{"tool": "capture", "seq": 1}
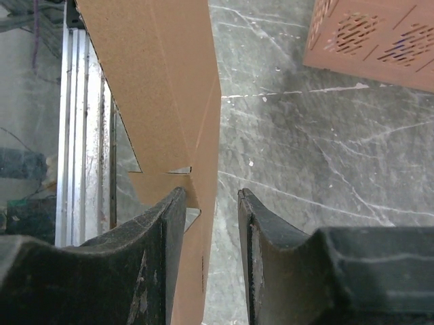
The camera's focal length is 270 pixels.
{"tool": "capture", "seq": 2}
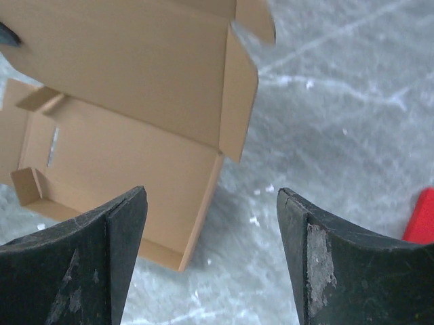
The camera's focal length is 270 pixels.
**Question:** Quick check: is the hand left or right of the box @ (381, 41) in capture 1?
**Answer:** left

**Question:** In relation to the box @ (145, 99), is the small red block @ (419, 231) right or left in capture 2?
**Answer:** right

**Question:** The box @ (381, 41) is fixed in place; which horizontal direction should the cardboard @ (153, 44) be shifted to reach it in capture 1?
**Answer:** right

